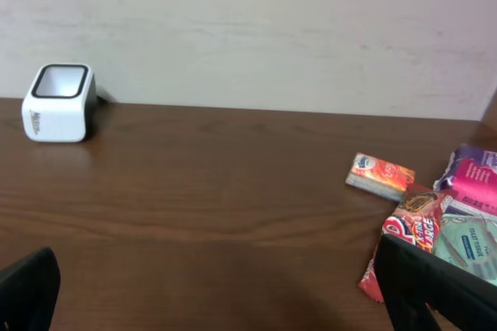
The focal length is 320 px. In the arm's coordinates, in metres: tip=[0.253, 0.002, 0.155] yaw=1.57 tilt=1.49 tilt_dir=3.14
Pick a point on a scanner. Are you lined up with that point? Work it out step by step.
Scanner: pixel (59, 102)
Where the gripper would land if lowered vertically: below the picture
Error right in the picture ≈ -0.203 m
Error up in the picture ≈ 0.344 m
Picture right, in the arm's axes = (cos(yaw), sin(yaw)) = (cos(1.57), sin(1.57)) = (0.001, 1.000)
Picture up, in the arm's axes = (-sin(yaw), cos(yaw)) = (-1.000, 0.001)
Move = error right · picture right + error up · picture up = -0.203 · (0.001, 1.000) + 0.344 · (-1.000, 0.001) = (-0.344, -0.203) m
Goal = tip + move = (0.253, 0.002) + (-0.344, -0.203) = (-0.091, -0.201) m
Distance to move = √((-0.344)² + (-0.203)²) = 0.399 m
Lined up (within 0.02 m)? 0.399 ≥ 0.02, so no
